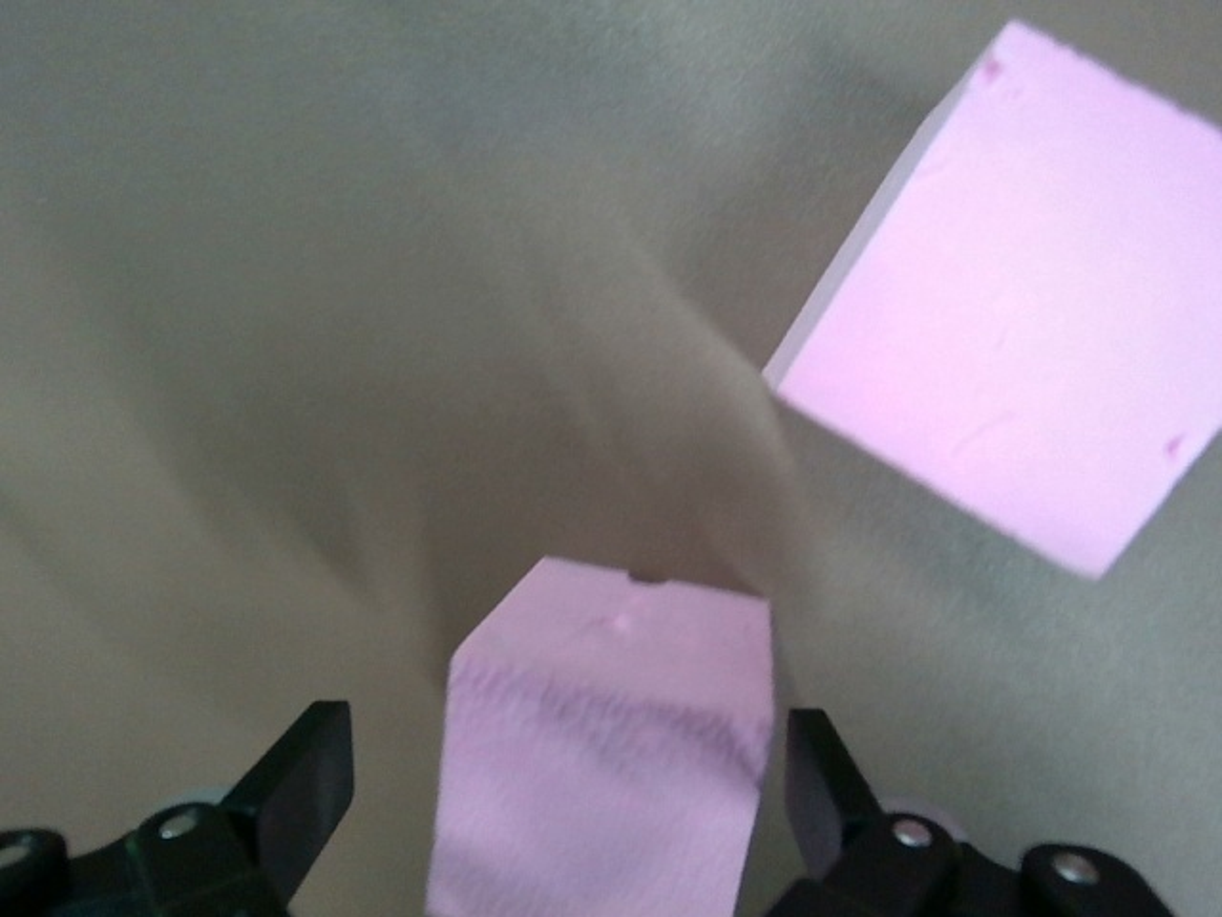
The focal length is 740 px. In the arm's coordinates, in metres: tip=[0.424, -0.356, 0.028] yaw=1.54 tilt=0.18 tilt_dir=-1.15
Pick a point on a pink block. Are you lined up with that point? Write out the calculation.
Pink block: pixel (1007, 333)
Where the gripper would land: (570, 746)
Error right in the image ≈ 0.076 m
Error up in the image ≈ 0.089 m
Image right, in the arm's axes = (cos(yaw), sin(yaw)) = (cos(1.54), sin(1.54)) = (0.031, 1.000)
Image up, in the arm's axes = (-sin(yaw), cos(yaw)) = (-1.000, 0.031)
Move = error right · image right + error up · image up = 0.076 · (0.031, 1.000) + 0.089 · (-1.000, 0.031) = (-0.087, 0.079) m
Target = tip + move = (0.424, -0.356) + (-0.087, 0.079) = (0.337, -0.277) m
Distance to move = √((-0.087)² + 0.079²) = 0.118 m
Lined up (within 0.02 m)? 0.118 ≥ 0.02, so no
